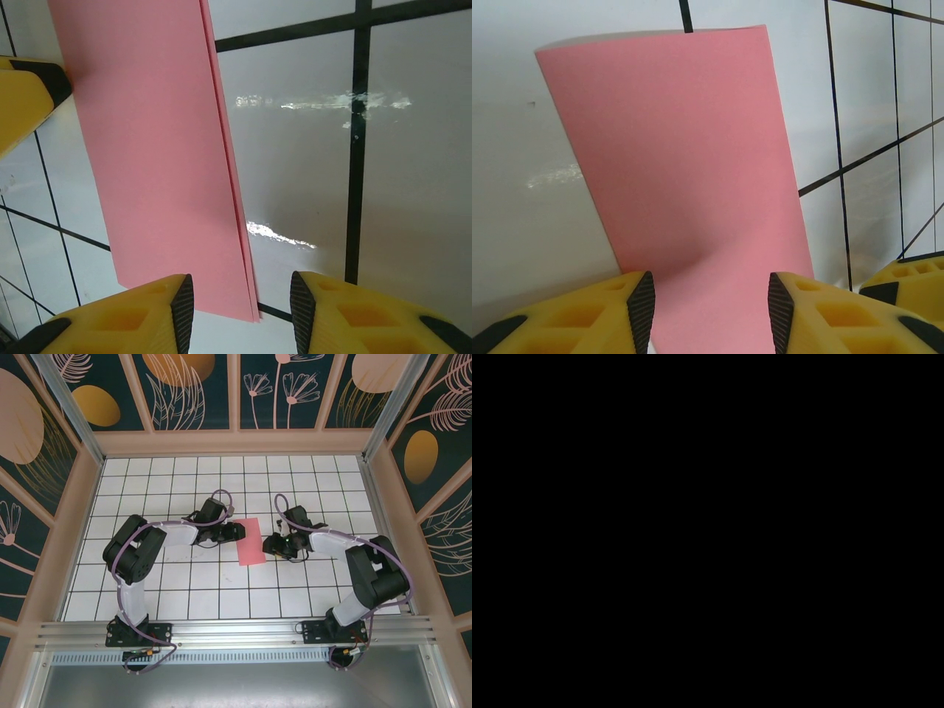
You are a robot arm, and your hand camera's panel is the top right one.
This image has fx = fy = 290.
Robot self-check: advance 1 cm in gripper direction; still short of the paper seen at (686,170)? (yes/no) Yes.
